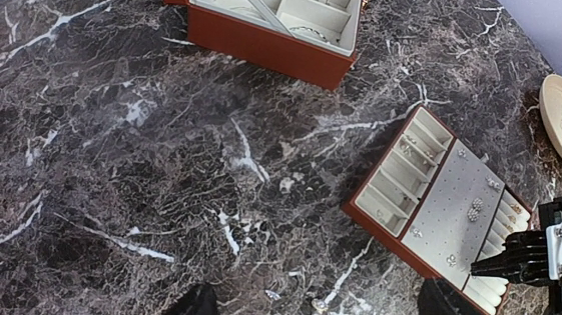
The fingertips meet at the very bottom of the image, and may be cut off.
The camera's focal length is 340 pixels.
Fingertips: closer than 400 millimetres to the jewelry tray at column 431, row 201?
yes

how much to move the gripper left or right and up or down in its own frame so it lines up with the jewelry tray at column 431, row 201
right: 117 millimetres, down: 123 millimetres

